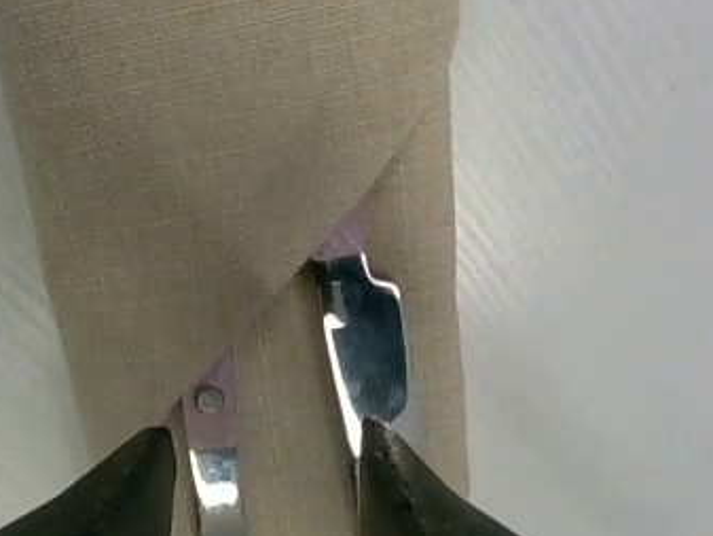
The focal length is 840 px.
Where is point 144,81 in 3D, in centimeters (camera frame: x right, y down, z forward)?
(-3.7, -3.3, 14.8)

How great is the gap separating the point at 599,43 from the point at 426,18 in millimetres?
57

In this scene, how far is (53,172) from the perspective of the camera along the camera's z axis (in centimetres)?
15.7

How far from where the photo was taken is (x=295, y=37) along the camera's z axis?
0.15 m

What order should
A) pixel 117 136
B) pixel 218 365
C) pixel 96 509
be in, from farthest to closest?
1. pixel 218 365
2. pixel 117 136
3. pixel 96 509

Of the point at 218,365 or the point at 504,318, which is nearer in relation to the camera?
the point at 218,365

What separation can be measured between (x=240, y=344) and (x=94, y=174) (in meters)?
0.04

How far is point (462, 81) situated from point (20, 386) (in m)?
0.12

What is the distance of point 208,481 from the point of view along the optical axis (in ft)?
0.60

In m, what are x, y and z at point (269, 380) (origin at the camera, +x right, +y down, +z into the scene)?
(-0.019, 0.024, 0.178)

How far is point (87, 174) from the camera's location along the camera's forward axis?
0.16 metres

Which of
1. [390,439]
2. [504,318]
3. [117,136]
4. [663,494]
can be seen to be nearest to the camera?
[390,439]

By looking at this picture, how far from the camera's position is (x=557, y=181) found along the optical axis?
203 millimetres

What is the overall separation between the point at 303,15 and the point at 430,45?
25 millimetres

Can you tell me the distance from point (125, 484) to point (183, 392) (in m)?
0.07

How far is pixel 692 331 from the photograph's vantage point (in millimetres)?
227

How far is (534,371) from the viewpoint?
21.8 centimetres

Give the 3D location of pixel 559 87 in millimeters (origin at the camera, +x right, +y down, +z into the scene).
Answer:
(45, -40, 195)

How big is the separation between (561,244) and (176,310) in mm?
96

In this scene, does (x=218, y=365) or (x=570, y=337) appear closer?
(x=218, y=365)

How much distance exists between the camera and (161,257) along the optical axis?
16.2 centimetres

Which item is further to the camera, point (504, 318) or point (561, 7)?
point (504, 318)

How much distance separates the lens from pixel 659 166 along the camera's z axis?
0.684 ft
